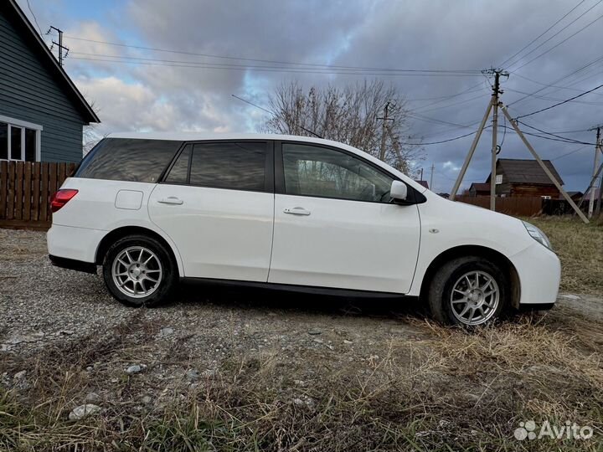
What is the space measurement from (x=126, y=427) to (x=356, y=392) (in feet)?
4.18

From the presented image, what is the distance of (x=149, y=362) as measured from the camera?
249cm

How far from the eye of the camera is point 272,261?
339 cm

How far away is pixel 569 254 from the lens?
803 centimetres

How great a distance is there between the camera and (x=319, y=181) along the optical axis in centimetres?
348

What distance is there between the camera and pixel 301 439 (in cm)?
179

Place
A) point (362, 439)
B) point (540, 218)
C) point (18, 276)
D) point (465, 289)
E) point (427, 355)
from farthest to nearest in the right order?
point (540, 218), point (18, 276), point (465, 289), point (427, 355), point (362, 439)

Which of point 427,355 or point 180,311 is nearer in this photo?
point 427,355

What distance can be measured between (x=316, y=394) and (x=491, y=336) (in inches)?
67.5

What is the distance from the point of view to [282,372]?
2420 millimetres

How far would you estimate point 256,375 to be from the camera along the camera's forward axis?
92.0 inches

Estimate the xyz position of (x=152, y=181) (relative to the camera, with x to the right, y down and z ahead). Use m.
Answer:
(-1.48, -0.44, 3.60)

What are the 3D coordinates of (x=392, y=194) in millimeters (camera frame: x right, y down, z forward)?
(802, -277, 3209)

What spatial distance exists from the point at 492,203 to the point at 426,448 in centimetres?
2071

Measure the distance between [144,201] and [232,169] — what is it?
899mm

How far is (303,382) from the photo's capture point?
2.31 m

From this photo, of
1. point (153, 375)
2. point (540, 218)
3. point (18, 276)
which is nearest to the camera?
point (153, 375)

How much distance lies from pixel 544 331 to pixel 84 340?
3876mm

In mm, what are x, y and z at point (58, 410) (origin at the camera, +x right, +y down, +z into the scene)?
(-1265, 960, 1892)

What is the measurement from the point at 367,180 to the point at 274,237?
1.03m

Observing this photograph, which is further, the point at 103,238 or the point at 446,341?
the point at 103,238

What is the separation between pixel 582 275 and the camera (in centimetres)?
605

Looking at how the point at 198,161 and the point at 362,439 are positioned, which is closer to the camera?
the point at 362,439
